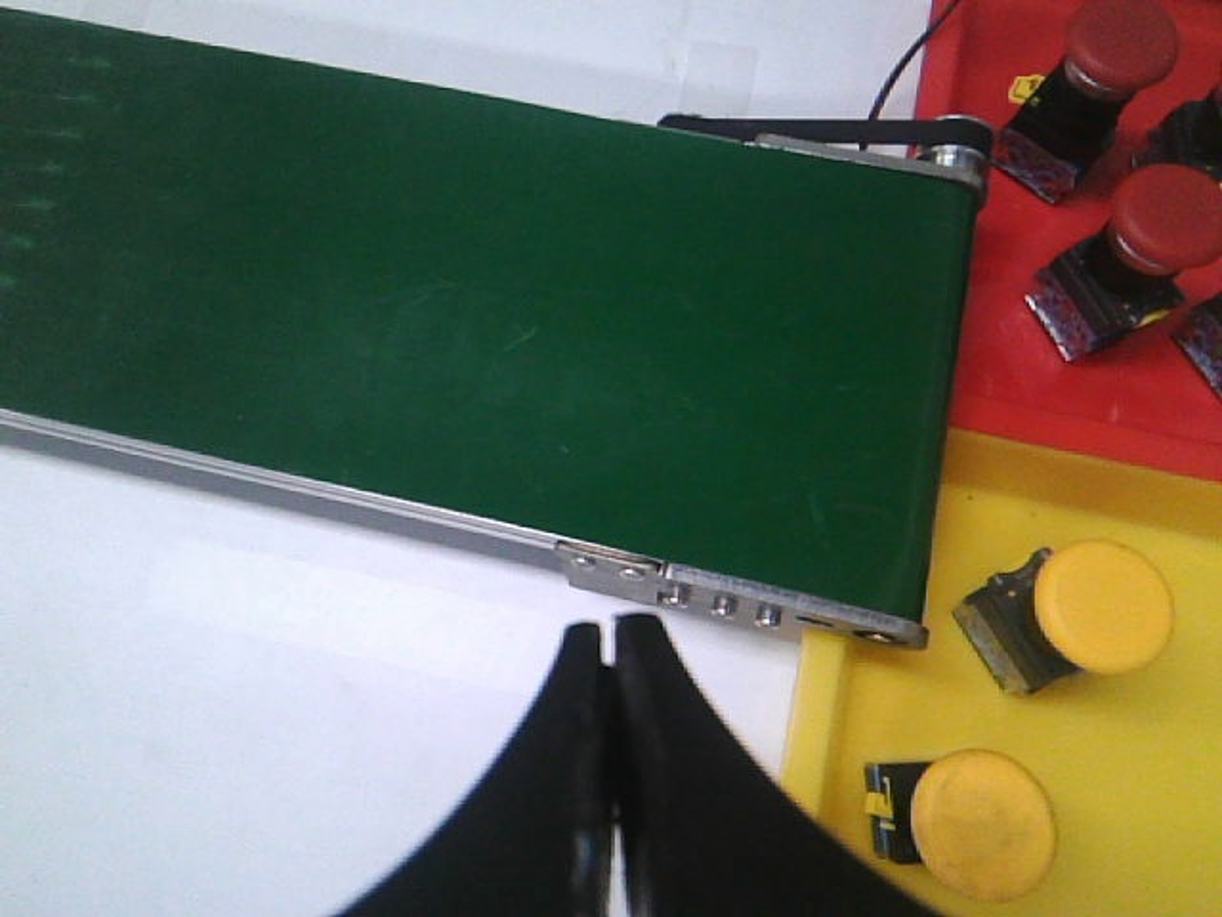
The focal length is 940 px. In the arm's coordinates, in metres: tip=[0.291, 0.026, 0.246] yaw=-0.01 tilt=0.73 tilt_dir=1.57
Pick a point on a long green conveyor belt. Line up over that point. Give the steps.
Long green conveyor belt: at (558, 329)
Where the gripper would land: (634, 758)
Offset right in the image ≈ -0.020 m
Offset up in the image ≈ 0.133 m
Image right, in the arm's axes = (cos(yaw), sin(yaw)) = (cos(-0.01), sin(-0.01)) = (1.000, -0.010)
Image up, in the arm's axes = (-sin(yaw), cos(yaw)) = (0.010, 1.000)
Move = offset right × image right + offset up × image up = -0.020 × (1.000, -0.010) + 0.133 × (0.010, 1.000) = (-0.019, 0.133) m
Goal = tip + move = (0.291, 0.026) + (-0.019, 0.133) = (0.272, 0.159) m
Length of the move = √((-0.019)² + 0.133²) = 0.134 m
Lined up before the move (within 0.02 m)? 0.134 ≥ 0.02, so no
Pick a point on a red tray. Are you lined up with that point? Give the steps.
Red tray: at (1131, 402)
Where the gripper would land: (634, 758)
Offset right in the image ≈ 0.194 m
Offset up in the image ≈ 0.128 m
Image right, in the arm's axes = (cos(yaw), sin(yaw)) = (cos(-0.01), sin(-0.01)) = (1.000, -0.010)
Image up, in the arm's axes = (-sin(yaw), cos(yaw)) = (0.010, 1.000)
Move = offset right × image right + offset up × image up = 0.194 × (1.000, -0.010) + 0.128 × (0.010, 1.000) = (0.195, 0.126) m
Goal = tip + move = (0.291, 0.026) + (0.195, 0.126) = (0.486, 0.152) m
Length of the move = √(0.195² + 0.126²) = 0.232 m
Lined up (within 0.02 m)? 0.232 ≥ 0.02, so no
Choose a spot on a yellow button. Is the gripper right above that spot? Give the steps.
Yellow button: at (982, 812)
Where the gripper would land: (634, 758)
Offset right in the image ≈ 0.093 m
Offset up in the image ≈ -0.016 m
Image right, in the arm's axes = (cos(yaw), sin(yaw)) = (cos(-0.01), sin(-0.01)) = (1.000, -0.010)
Image up, in the arm's axes = (-sin(yaw), cos(yaw)) = (0.010, 1.000)
Move = offset right × image right + offset up × image up = 0.093 × (1.000, -0.010) + (-0.016) × (0.010, 1.000) = (0.093, -0.017) m
Goal = tip + move = (0.291, 0.026) + (0.093, -0.017) = (0.384, 0.009) m
Length of the move = √(0.093² + (-0.017)²) = 0.095 m
Lined up (within 0.02 m)? 0.095 ≥ 0.02, so no
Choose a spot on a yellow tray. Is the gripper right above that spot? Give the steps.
Yellow tray: at (1121, 749)
Where the gripper would land: (634, 758)
Offset right in the image ≈ 0.167 m
Offset up in the image ≈ 0.003 m
Image right, in the arm's axes = (cos(yaw), sin(yaw)) = (cos(-0.01), sin(-0.01)) = (1.000, -0.010)
Image up, in the arm's axes = (-sin(yaw), cos(yaw)) = (0.010, 1.000)
Move = offset right × image right + offset up × image up = 0.167 × (1.000, -0.010) + 0.003 × (0.010, 1.000) = (0.167, 0.001) m
Goal = tip + move = (0.291, 0.026) + (0.167, 0.001) = (0.458, 0.027) m
Length of the move = √(0.167² + 0.001²) = 0.167 m
Lined up (within 0.02 m)? 0.167 ≥ 0.02, so no
